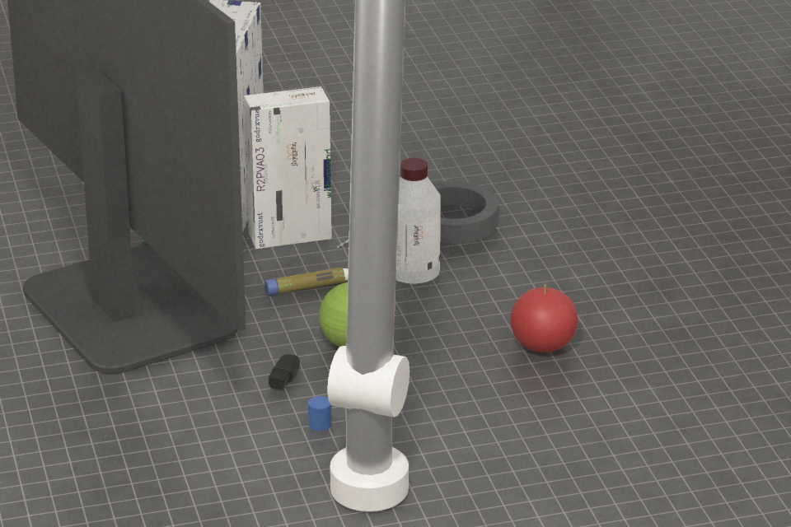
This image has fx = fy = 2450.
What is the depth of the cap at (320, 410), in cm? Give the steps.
True size ≈ 3.5 cm
Edge pixels: (320, 396), (320, 431)
Size in pixels = 431 − 396 = 35 px
Depth = focal length × true size / size in pixels = 2450 × 3.5 / 35 = 245.0 cm
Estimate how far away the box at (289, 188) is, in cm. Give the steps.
True size ≈ 18.2 cm
Edge pixels: (286, 91), (291, 244)
Size in pixels = √((291 − 286)² + (244 − 91)²) = 153 px
Depth = focal length × true size / size in pixels = 2450 × 18.2 / 153 = 291.4 cm
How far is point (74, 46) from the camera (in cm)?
259.0
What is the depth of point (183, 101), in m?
2.38
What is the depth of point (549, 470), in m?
2.41
